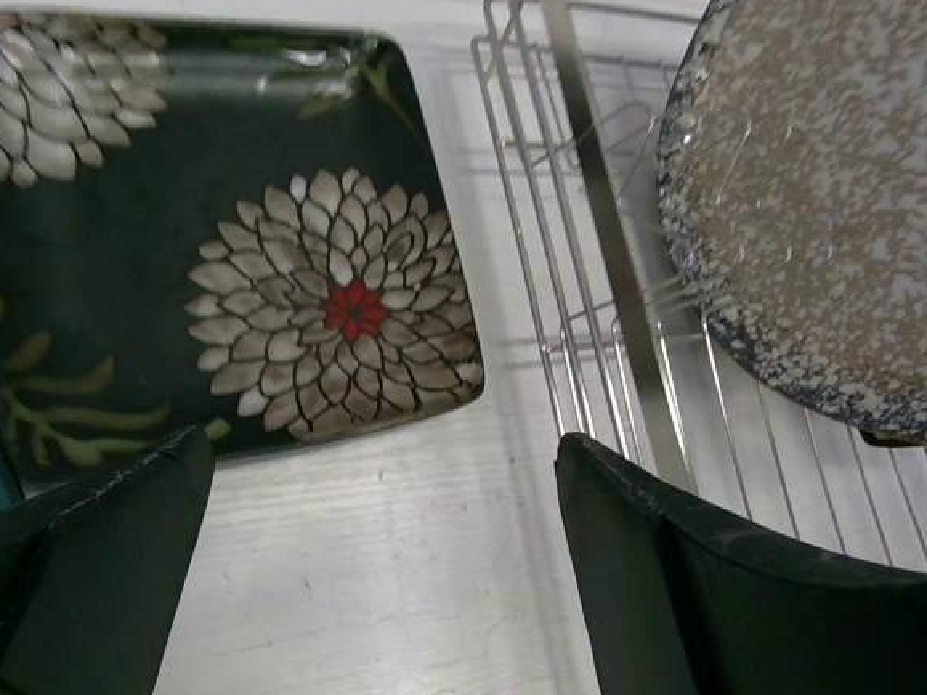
(1) which way do i move the gripper sideways to get away from the black floral plate at (214, 239)?
Solution: right
(2) To place the large grey speckled plate at (809, 254) at the black floral plate at (214, 239), which direction across the image would it travel, left or right?
Solution: left
(3) Is 0.2 m of forward travel enough to carry the fingertips beyond the point where they line up with the black floral plate at (214, 239)?
Solution: Yes
